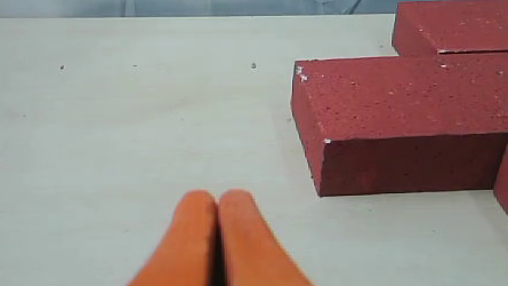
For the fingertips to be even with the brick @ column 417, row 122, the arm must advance 262 millimeters.
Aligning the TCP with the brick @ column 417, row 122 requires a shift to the right.
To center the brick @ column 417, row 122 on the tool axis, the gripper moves 144 millimeters right and 92 millimeters down.
